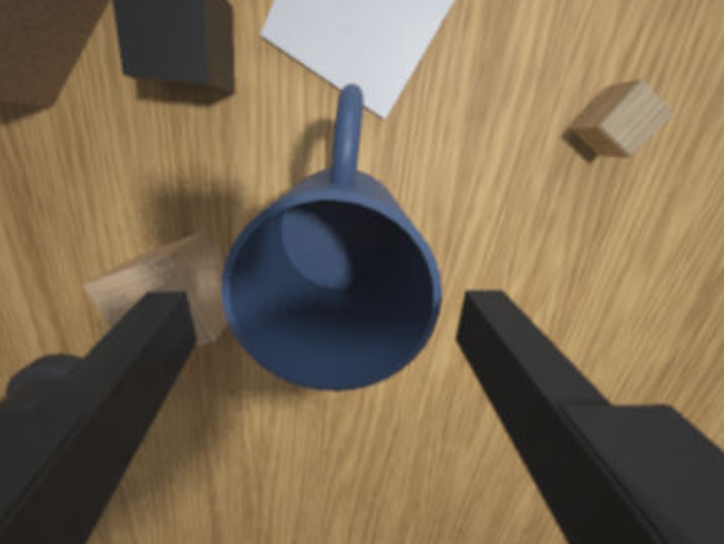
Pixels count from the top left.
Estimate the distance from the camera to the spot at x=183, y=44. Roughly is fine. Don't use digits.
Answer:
Sixteen centimetres
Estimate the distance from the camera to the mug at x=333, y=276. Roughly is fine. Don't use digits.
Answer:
Twenty-four centimetres
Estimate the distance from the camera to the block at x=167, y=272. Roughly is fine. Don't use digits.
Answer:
Eighteen centimetres
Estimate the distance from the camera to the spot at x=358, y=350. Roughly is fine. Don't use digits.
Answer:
Sixteen centimetres
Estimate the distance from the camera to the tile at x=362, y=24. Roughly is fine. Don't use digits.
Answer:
Nineteen centimetres
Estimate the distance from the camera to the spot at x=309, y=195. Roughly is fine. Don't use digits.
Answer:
Eleven centimetres
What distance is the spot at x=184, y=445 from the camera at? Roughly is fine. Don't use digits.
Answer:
Twenty-nine centimetres
